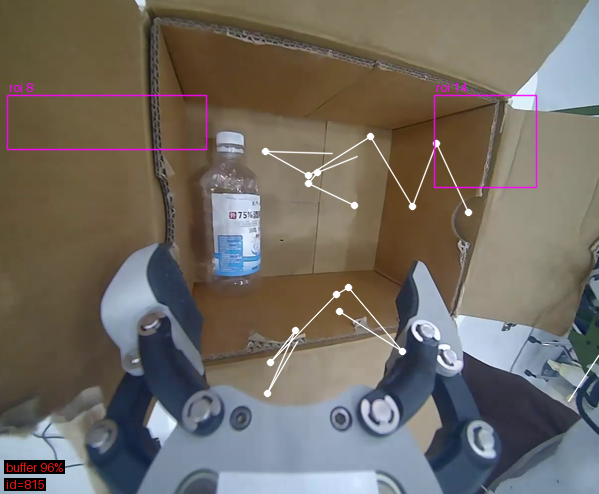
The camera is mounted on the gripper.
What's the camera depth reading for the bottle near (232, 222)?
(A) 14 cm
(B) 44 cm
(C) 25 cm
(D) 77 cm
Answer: (C)
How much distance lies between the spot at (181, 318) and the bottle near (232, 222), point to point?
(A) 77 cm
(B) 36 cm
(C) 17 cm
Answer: (C)
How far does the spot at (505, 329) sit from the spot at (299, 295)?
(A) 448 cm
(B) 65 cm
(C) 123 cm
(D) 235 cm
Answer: (D)
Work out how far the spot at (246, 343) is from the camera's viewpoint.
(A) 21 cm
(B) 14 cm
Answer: (A)
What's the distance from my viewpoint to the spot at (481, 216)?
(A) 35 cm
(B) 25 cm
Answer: (B)
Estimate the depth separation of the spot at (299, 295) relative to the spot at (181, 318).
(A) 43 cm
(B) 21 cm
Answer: (B)
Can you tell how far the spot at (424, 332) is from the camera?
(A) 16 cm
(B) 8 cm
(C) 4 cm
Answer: (B)
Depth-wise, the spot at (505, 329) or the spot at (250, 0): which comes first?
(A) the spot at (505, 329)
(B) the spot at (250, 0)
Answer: (B)
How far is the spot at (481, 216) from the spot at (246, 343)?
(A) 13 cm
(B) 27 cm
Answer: (B)
